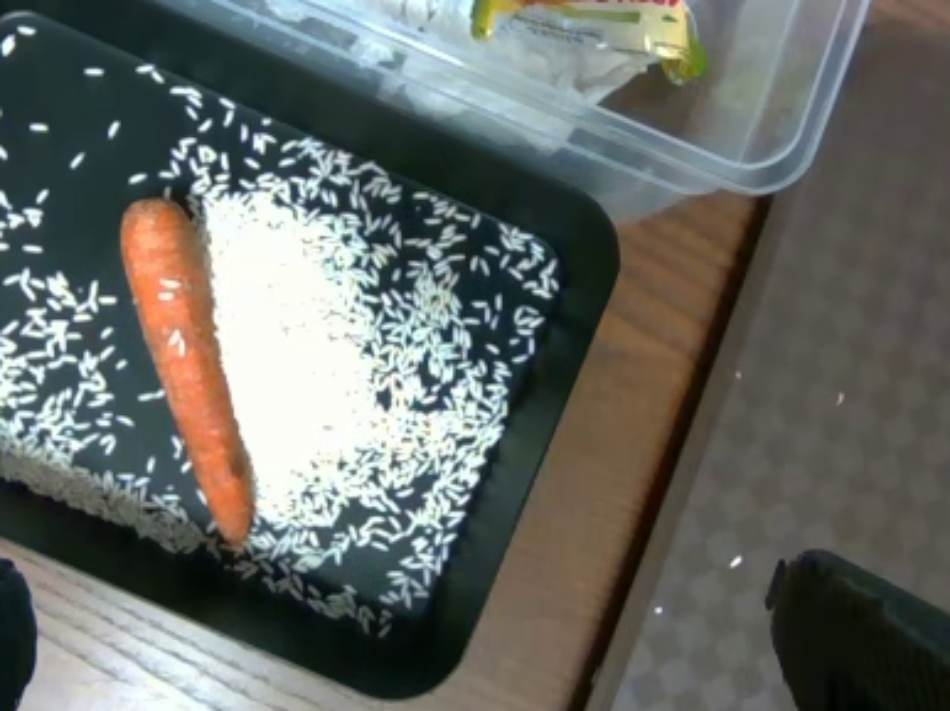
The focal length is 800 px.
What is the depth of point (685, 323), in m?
0.326
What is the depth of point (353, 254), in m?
0.316
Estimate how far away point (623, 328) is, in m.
0.324
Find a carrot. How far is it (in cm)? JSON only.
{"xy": [158, 239], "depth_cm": 28.5}
